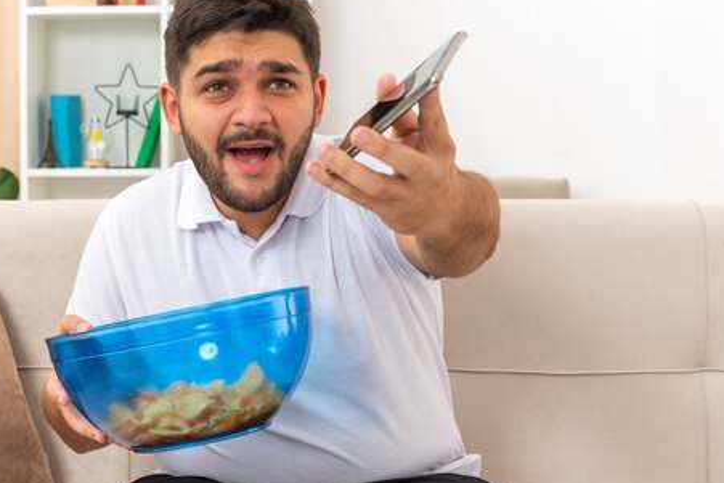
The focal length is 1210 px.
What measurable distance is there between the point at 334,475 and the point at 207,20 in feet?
1.94

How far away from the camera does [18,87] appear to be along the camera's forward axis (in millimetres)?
4154

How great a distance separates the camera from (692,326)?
6.07ft

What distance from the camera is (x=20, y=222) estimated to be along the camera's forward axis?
188 cm

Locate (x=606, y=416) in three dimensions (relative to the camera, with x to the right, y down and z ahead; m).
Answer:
(0.36, 0.26, 1.82)

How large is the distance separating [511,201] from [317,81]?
441 millimetres

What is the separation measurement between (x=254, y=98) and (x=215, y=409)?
43cm

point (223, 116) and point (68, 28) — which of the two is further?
point (68, 28)

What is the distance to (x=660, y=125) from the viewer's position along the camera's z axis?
4016 millimetres

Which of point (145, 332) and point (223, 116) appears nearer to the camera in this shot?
point (145, 332)

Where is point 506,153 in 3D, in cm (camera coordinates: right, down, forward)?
(48, -29, 408)

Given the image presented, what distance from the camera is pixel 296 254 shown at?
1.55 meters

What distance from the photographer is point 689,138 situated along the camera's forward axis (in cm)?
395

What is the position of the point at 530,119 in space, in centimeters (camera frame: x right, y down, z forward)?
(56, -41, 407)

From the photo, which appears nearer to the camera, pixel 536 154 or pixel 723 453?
pixel 723 453

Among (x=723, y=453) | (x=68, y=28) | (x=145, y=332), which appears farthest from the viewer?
(x=68, y=28)

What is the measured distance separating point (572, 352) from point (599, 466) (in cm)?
17

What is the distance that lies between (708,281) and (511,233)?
0.31m

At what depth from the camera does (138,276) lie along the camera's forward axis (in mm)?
1578

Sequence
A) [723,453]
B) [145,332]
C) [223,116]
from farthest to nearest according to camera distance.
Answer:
[723,453] > [223,116] > [145,332]

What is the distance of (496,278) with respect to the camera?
1.84 meters

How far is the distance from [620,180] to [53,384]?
297 cm

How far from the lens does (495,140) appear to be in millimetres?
4075
